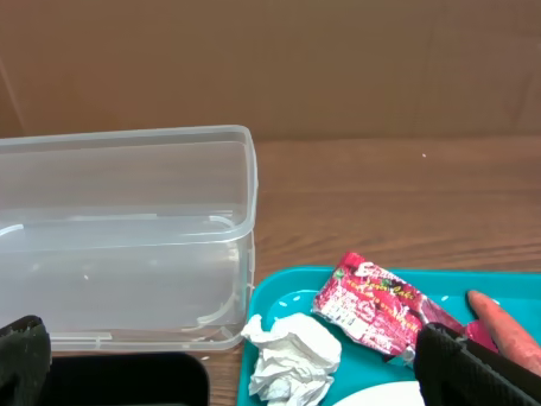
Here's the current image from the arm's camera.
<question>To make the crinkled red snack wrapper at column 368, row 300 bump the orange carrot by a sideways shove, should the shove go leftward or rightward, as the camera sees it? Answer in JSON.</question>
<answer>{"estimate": "rightward"}</answer>
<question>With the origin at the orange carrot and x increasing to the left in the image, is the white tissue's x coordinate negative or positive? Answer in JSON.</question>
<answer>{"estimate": "positive"}</answer>
